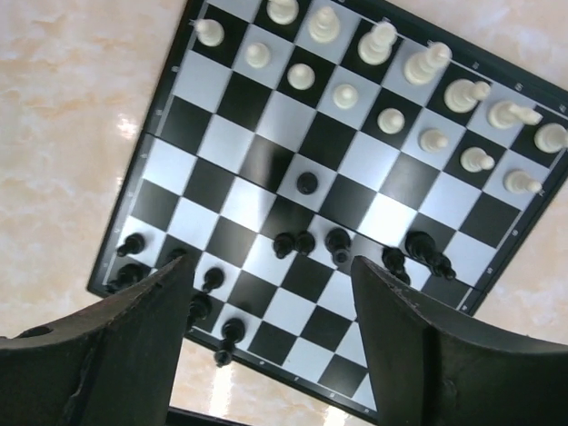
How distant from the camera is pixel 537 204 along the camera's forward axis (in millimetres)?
242

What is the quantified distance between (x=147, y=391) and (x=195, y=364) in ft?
0.787

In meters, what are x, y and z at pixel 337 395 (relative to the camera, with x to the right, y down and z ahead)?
(0.044, 0.150, 0.289)

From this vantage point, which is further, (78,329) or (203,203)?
(203,203)

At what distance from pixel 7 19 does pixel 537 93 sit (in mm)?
372

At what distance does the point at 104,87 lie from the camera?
0.866ft

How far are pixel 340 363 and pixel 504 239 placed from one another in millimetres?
154

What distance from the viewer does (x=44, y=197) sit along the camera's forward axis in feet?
0.947

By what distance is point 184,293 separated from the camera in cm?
12.8

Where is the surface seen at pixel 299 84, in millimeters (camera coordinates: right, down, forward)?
(10, -83, 231)

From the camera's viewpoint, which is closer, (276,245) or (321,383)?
(276,245)

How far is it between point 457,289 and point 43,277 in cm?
34.1

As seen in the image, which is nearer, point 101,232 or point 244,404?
point 101,232

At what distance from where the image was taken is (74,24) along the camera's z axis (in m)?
0.255

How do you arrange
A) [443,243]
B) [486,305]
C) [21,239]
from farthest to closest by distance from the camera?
[21,239] > [486,305] > [443,243]

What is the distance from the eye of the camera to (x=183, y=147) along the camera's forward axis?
25.3cm

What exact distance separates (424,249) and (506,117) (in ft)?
0.314

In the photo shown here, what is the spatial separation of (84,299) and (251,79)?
0.235 meters

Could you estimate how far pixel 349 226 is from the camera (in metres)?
0.256

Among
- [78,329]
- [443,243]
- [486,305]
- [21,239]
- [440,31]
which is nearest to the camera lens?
[78,329]

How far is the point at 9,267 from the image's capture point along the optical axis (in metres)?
0.307

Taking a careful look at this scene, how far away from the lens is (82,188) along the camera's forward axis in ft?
0.933

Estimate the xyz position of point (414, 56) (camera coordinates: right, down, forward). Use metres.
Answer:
(0.080, -0.096, 0.218)
